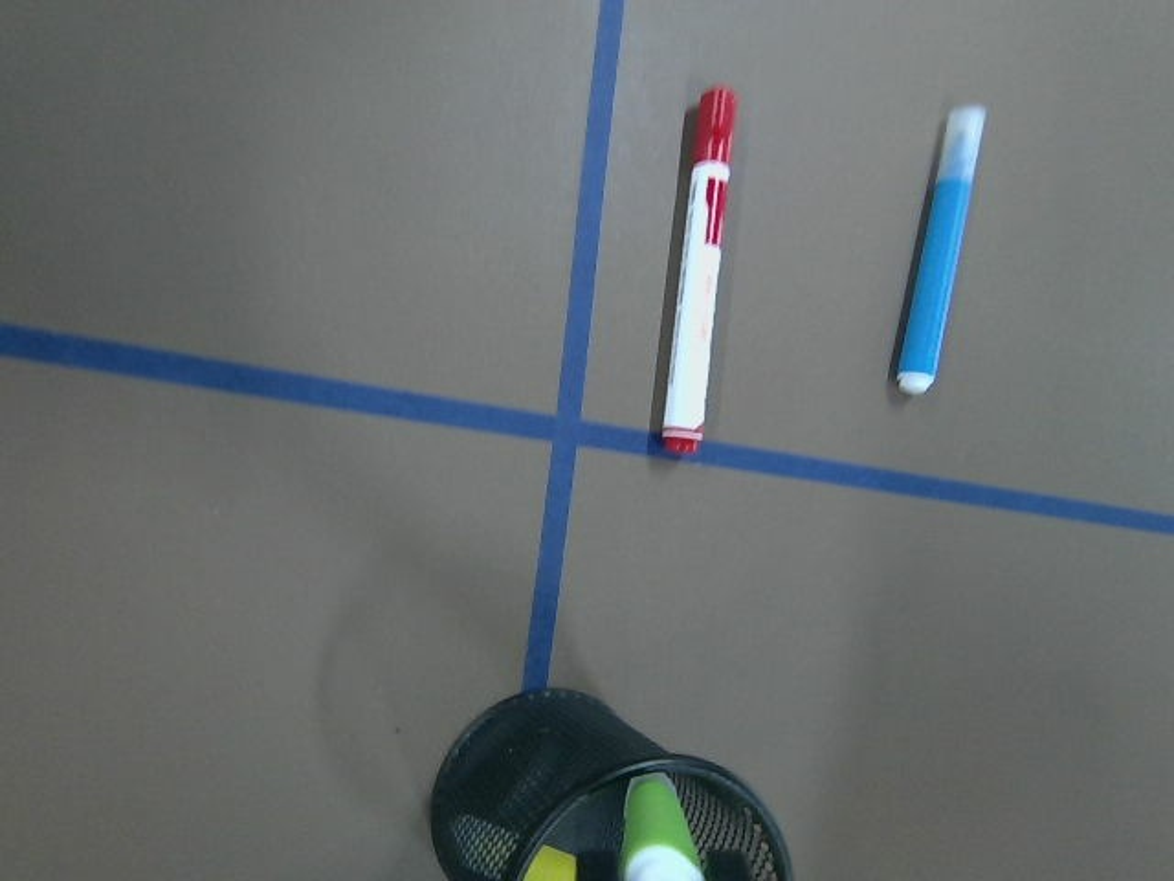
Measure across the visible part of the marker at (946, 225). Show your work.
Physical span ≈ 14.0 cm
Edges: (913, 393), (970, 104)
Span in pixels = √((970 − 913)² + (393 − 104)²) = 295 px
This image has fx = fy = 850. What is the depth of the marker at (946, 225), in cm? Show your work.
Depth = focal length × physical span ÷ span in pixels = 850 × 14.0 ÷ 295 = 40.3 cm
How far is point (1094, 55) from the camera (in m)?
0.433
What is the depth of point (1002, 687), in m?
0.396
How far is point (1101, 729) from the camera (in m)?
0.418
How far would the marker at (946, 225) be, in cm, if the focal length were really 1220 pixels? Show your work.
Depth = focal length × physical span ÷ span in pixels = 1220 × 14.0 ÷ 295 = 57.9 cm
